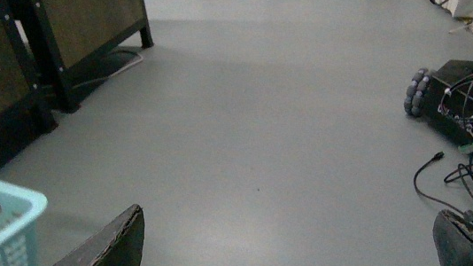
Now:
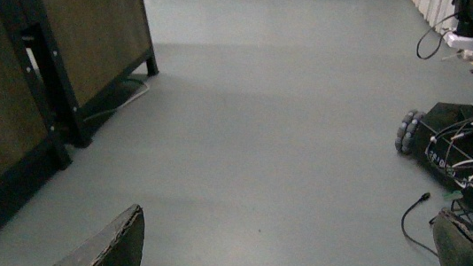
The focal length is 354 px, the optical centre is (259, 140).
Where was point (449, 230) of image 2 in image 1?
on the gripper
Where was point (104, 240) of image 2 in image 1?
on the gripper
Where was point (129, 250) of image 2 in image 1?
on the gripper
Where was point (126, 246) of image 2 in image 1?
on the gripper
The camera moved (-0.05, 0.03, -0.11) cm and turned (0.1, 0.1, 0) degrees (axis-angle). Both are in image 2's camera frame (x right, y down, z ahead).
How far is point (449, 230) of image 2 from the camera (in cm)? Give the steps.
In image 1: it moves with the camera, so can't triangulate
Depth ≈ 9.2 cm
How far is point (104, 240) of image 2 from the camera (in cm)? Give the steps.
In image 1: it moves with the camera, so can't triangulate
Depth ≈ 8.0 cm
